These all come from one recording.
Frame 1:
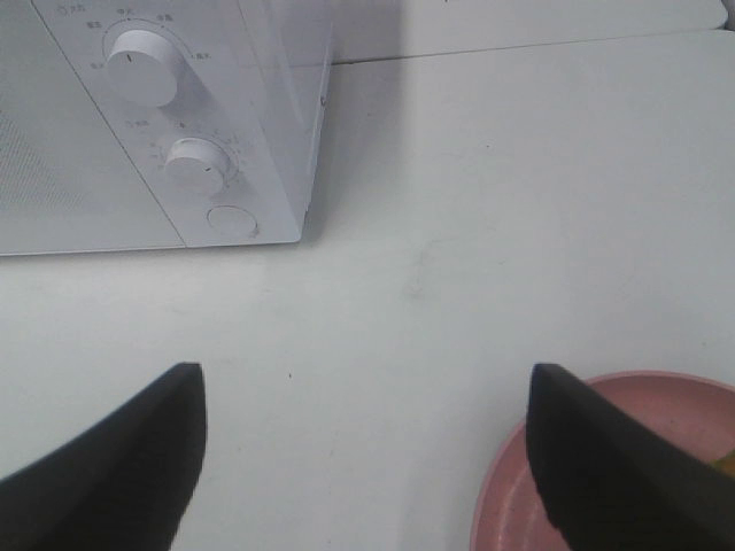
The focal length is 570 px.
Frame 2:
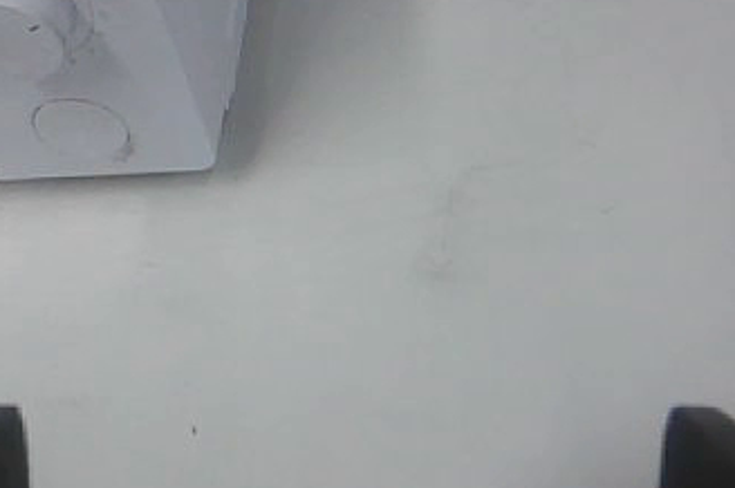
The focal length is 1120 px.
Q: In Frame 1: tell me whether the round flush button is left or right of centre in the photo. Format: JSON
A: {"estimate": "left"}
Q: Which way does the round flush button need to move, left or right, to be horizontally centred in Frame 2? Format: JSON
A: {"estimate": "right"}
